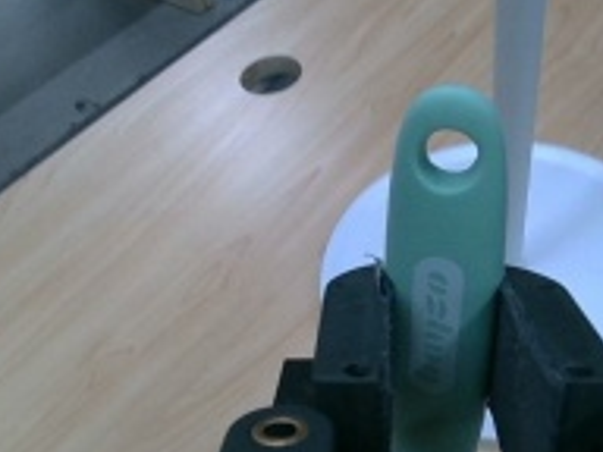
<question>Next: depth of point (111, 233) minus depth of point (450, 318). Roughly is fine.</question>
<answer>0.37 m</answer>
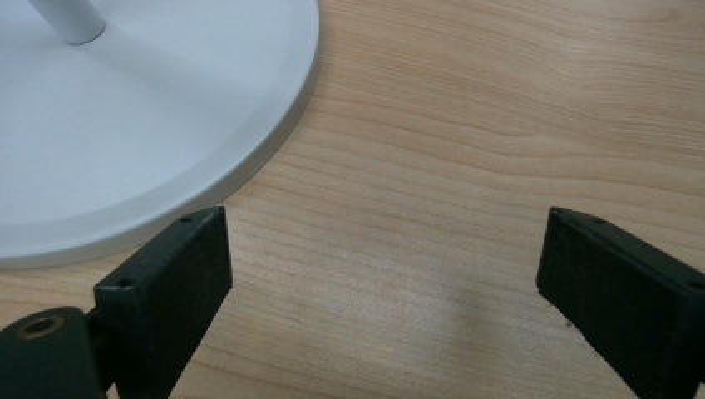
<question>Next: depth of point (587, 50) minus depth of point (55, 155). Roughly is fine.</question>
<answer>0.03 m</answer>
